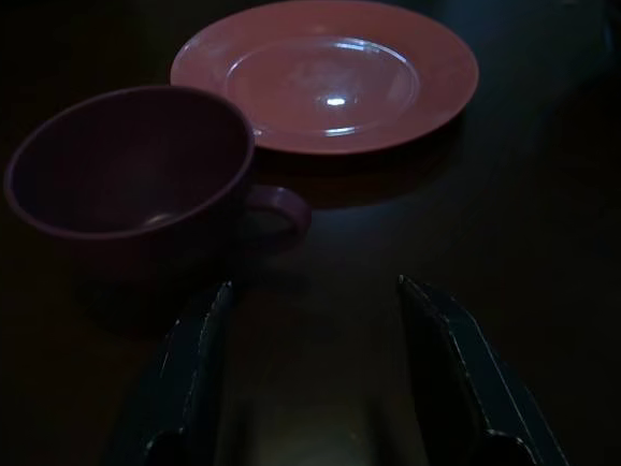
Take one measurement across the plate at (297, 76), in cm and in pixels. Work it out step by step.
True size ≈ 21.3 cm
Edges: (170, 76), (477, 76)
Size in pixels = 477 − 170 = 307 px
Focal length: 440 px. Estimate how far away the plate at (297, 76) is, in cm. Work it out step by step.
Distance = focal length × true size ÷ size in pixels = 440 × 21.3 ÷ 307 = 30.5 cm
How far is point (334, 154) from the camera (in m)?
0.250
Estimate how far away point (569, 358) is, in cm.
17.9
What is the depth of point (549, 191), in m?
0.243
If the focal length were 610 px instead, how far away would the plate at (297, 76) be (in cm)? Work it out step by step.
Distance = focal length × true size ÷ size in pixels = 610 × 21.3 ÷ 307 = 42.3 cm
